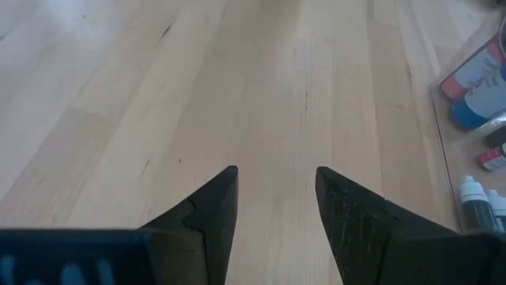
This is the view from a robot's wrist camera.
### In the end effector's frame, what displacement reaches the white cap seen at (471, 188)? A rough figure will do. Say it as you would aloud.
Right seventeen centimetres, then down five centimetres, then forward nine centimetres

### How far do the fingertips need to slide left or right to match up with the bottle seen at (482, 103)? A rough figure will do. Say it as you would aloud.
Right twenty centimetres

